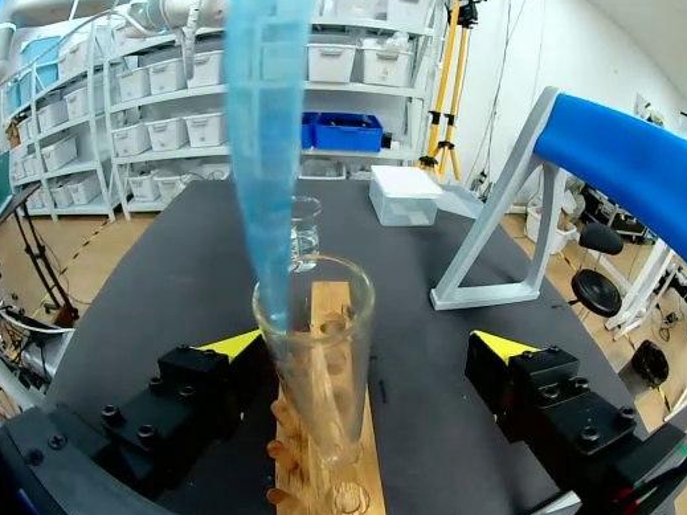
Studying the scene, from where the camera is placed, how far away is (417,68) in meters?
1.634

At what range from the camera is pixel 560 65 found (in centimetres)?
159.8

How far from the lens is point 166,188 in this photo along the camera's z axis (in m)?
1.746

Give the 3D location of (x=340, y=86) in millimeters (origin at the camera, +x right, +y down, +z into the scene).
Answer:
(-35, -981, 1400)

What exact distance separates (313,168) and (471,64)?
1.597m

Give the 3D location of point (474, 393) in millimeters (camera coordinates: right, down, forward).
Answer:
(122, 135, 226)

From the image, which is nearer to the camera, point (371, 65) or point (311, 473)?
point (311, 473)

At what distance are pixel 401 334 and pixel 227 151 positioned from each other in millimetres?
1771

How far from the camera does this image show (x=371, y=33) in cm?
146.3

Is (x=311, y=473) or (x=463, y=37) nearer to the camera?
(x=311, y=473)

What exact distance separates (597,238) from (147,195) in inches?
117.13

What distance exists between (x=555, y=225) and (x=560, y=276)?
184.2 centimetres

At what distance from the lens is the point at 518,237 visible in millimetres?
1952

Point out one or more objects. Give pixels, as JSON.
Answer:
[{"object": "racked test tube", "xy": [315, 366]}]

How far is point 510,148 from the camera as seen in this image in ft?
7.091

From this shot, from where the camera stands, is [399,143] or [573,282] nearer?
[573,282]

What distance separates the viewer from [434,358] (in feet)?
0.866

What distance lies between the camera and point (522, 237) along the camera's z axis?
1953mm
